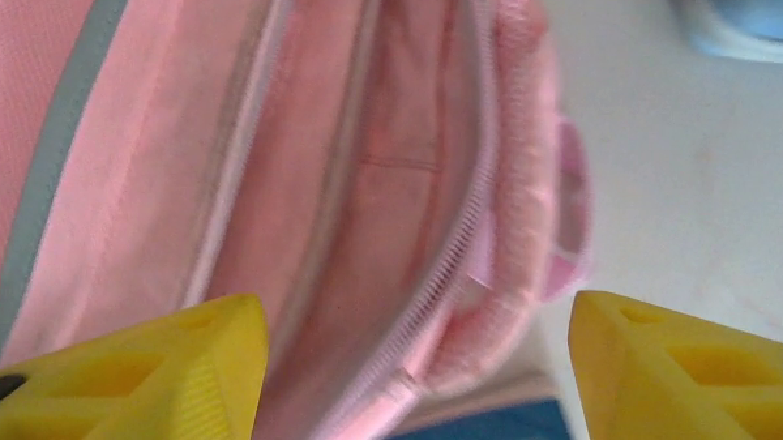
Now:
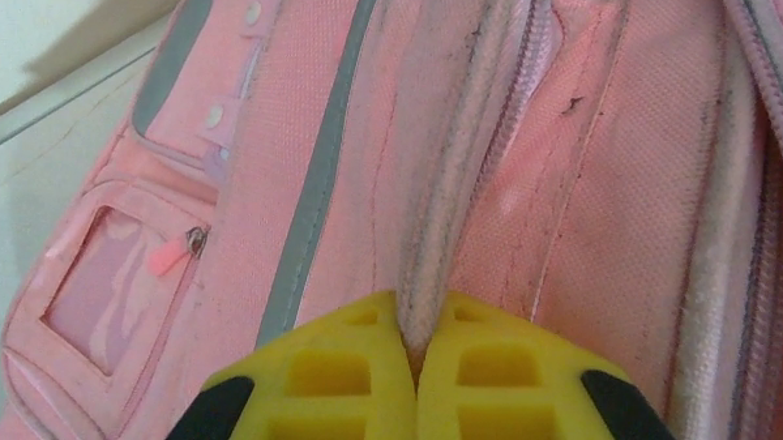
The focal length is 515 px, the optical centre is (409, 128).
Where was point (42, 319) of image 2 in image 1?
out of view
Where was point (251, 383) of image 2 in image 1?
on the gripper
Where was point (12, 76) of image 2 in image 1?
out of view
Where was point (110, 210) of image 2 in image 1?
out of view
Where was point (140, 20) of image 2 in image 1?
out of view
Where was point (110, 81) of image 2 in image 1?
out of view
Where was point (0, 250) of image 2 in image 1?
out of view
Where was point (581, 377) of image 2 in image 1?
on the gripper
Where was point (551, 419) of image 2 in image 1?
on the gripper
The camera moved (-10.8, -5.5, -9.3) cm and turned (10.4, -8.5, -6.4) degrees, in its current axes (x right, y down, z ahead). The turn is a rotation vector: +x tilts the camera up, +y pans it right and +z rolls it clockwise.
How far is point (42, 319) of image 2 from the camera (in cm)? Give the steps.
In image 1: out of view, so can't triangulate
Depth by eye ≈ 23.5 cm
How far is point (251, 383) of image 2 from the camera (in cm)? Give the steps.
In image 1: it moves with the camera, so can't triangulate
Depth by eye ≈ 6.2 cm
